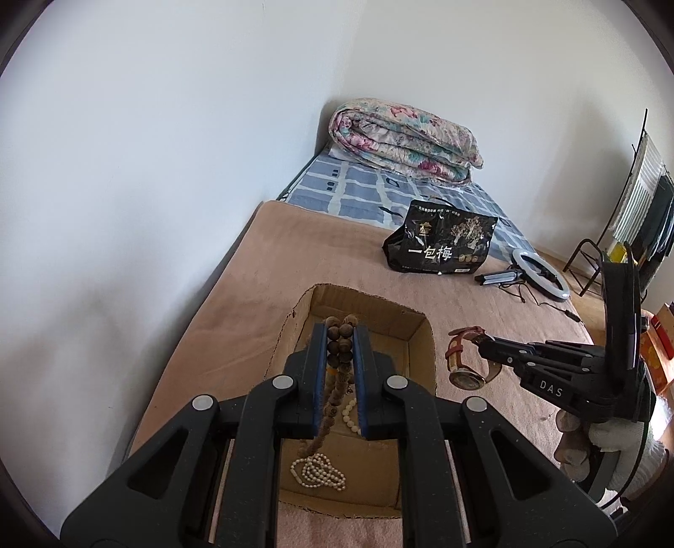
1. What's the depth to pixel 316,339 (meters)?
0.102 meters
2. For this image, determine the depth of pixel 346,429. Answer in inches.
9.7 inches
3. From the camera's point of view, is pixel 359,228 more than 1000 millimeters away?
Nope
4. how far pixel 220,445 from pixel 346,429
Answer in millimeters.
235 millimeters
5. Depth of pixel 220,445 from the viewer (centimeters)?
5.6 centimeters
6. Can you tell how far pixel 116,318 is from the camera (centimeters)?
18.3 centimeters
